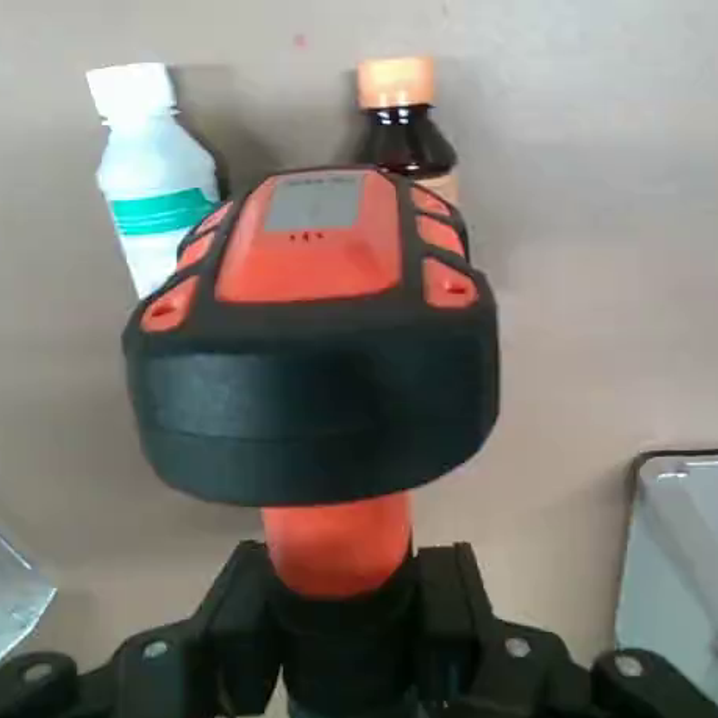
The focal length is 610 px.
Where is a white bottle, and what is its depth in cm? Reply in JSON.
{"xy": [158, 183], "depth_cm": 22.9}
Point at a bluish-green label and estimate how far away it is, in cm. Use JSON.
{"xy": [179, 210], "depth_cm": 23.5}
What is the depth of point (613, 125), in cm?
25.4
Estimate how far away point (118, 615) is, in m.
0.408
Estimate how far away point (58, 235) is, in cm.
28.1
